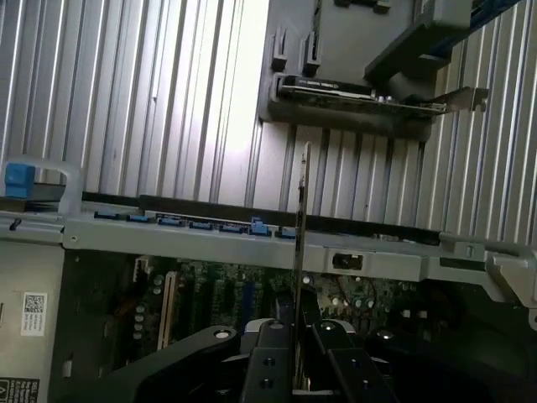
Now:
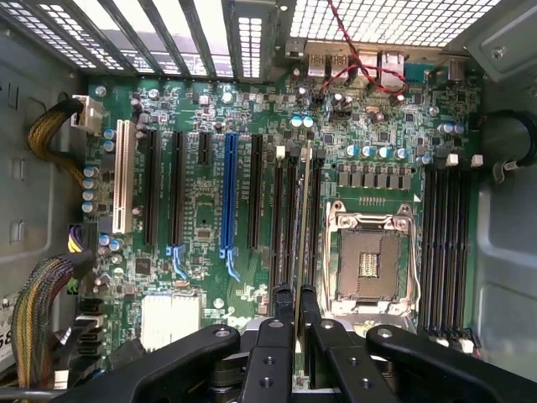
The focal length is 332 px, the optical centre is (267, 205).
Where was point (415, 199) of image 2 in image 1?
hidden
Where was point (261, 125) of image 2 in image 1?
[271, 277]
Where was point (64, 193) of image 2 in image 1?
[121, 326]
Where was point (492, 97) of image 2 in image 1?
hidden
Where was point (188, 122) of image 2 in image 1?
[217, 272]
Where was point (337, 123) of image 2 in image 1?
[327, 278]
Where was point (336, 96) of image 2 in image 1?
hidden
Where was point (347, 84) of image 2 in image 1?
hidden
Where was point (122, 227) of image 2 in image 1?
hidden
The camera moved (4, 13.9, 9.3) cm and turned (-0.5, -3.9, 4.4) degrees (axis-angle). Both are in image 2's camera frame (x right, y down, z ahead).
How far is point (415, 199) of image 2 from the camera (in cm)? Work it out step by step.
In image 1: hidden, so can't triangulate
Depth by eye ≈ 27.4 cm
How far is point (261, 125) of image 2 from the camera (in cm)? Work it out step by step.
In image 1: (271, 277)
Lens distortion: small
Corrected for the turn = (271, 277) rotated by (0.5, 3.9, -4.4) degrees = (299, 273)
Disparity in y = 273 - 125 = 148 px
Pixels from centre = 273 - 205 = 68 px
Depth = (focal length * move down - pixels from centre * move ahead) / disparity = (332 * 13.9 - 68 * 9.3) / 148 = (4614.8 - 632.4) / 148 = 3982.4 / 148 = 26.9 cm
